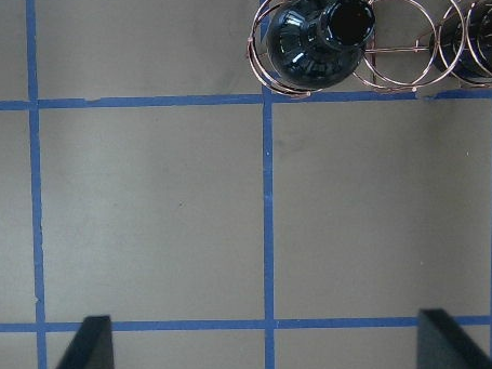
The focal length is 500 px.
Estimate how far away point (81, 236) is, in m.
0.530
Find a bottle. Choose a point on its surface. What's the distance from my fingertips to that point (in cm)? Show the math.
Where the fingertips would meet: at (262, 324), depth: about 16.0 cm
Bottle: at (319, 31), depth: about 28.0 cm
Ahead = object depth - fingertip depth = 28.0 - 16.0 = 12.0 cm
Right of the fingertips: about 4.0 cm
Down from the fingertips: about -11.8 cm
Straight-line distance = sqrt(ahead^2 + right^2 + down^2) = sqrt(12.0^2 + 4.0^2 + (-11.8)^2) = 17.3 cm
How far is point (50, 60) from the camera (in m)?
0.521
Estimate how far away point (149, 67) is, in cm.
52.0
